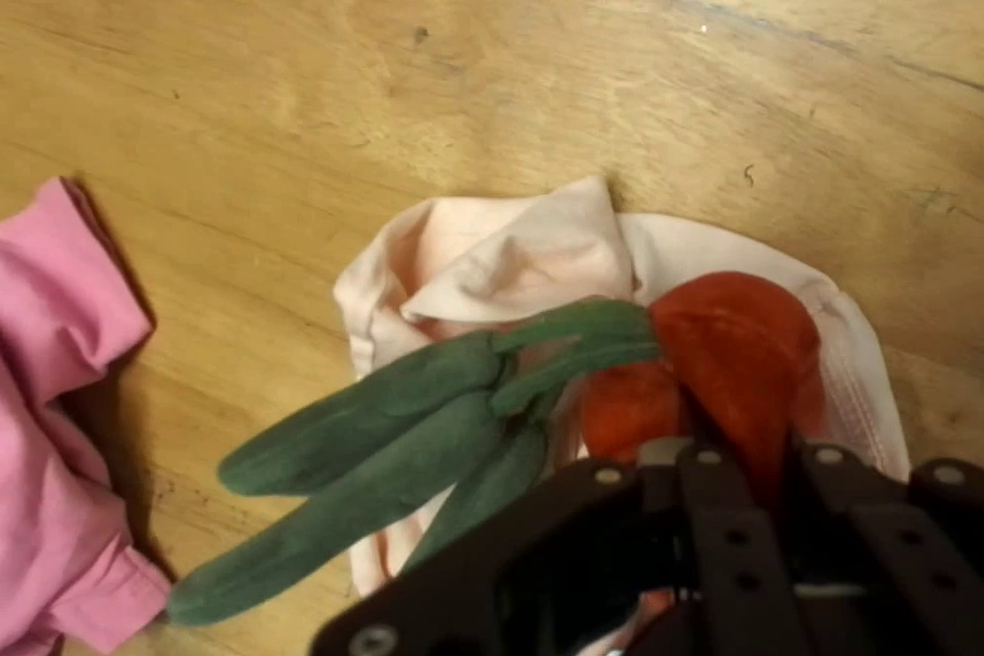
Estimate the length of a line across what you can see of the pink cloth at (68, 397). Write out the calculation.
Actual size: about 18.7 cm
Endpoints: (68, 182), (68, 633)
Size in the image = 633 - 182 = 451 px
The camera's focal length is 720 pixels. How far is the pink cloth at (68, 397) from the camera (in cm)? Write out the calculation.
Distance from the camera = focal length * actual size / size in the image = 720 * 18.7 / 451 = 29.9 cm
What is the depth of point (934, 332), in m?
0.21
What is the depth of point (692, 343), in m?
0.16
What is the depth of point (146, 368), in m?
0.30
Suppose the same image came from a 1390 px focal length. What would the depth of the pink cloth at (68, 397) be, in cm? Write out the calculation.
Distance from the camera = focal length * actual size / size in the image = 1390 * 18.7 / 451 = 57.6 cm
